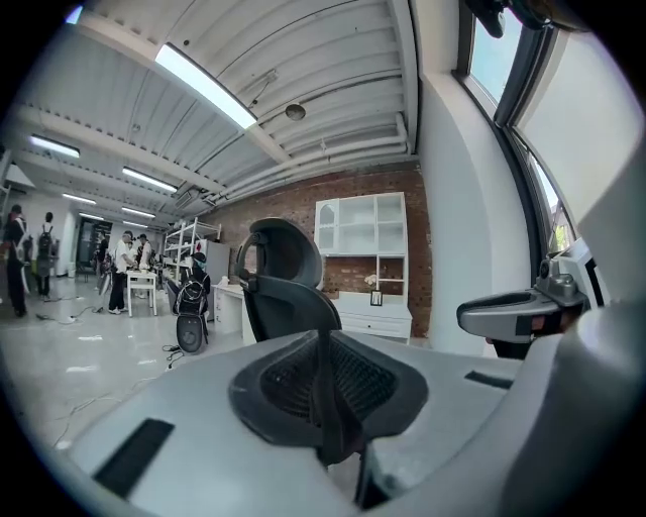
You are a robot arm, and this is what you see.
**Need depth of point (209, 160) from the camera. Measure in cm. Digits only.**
207

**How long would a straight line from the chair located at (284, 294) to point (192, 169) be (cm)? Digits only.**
363

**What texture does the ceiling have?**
Ridged, with parallel corrugated lines

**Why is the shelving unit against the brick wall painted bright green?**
The shelving unit against the brick wall is white, not bright green.

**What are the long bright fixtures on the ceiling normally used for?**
They are used to light up the room.

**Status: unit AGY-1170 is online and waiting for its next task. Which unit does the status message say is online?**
The status message says unit AGY-1170 is online.

